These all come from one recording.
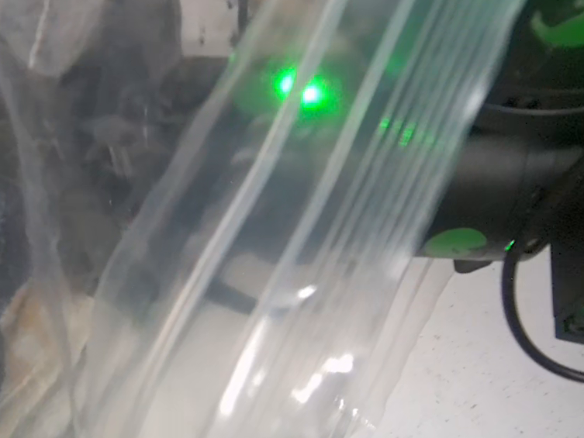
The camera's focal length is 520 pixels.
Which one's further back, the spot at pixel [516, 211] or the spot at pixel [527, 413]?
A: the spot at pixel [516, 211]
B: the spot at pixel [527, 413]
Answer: B
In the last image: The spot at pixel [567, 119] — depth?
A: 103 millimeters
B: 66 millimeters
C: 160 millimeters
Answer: C
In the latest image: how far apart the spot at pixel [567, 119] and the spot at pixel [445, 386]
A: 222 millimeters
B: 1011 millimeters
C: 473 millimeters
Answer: A
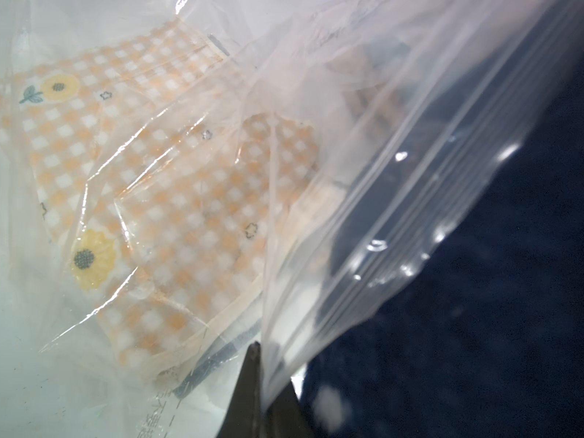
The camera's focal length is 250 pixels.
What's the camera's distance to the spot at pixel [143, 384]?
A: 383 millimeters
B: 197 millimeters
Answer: B
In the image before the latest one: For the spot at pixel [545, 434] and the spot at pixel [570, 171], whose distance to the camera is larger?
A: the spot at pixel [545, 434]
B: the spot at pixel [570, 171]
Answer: A
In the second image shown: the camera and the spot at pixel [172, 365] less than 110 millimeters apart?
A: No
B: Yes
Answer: A
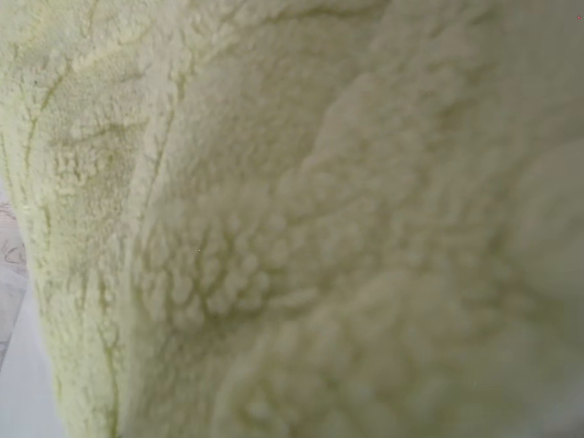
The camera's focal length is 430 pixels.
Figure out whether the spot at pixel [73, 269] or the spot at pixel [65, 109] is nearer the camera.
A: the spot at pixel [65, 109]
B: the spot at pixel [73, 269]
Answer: B
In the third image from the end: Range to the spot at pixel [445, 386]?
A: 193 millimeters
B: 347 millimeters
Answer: B
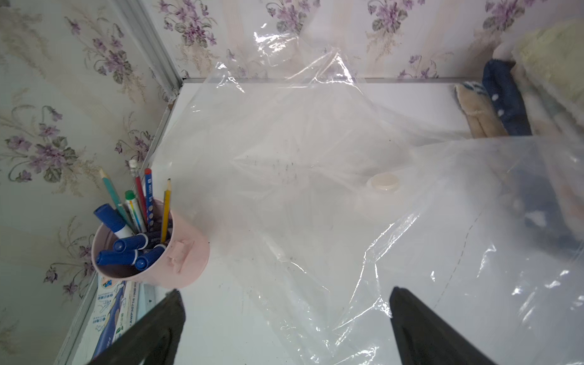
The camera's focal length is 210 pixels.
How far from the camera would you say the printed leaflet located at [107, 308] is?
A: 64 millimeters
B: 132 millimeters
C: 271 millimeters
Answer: C
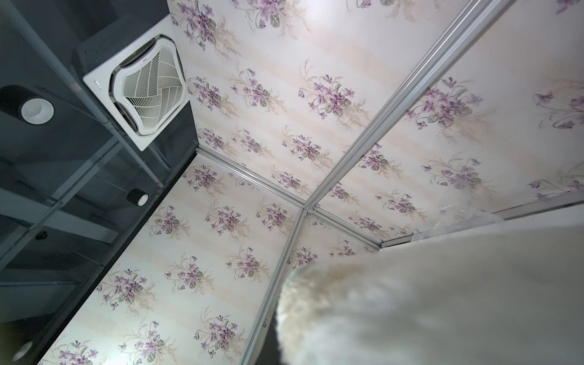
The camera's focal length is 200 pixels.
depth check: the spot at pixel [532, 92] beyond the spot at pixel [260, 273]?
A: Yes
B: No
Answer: B
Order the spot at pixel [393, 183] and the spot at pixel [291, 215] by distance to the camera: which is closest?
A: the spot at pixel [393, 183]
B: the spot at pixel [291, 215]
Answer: A
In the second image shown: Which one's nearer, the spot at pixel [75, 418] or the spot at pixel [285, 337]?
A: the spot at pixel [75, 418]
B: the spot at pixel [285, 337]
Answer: B
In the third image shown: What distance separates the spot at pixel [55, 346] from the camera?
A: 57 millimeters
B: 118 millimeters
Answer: B
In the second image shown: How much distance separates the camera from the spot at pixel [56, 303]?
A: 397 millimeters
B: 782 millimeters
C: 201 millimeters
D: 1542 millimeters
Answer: C
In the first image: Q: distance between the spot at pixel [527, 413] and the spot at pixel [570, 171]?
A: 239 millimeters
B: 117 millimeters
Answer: A
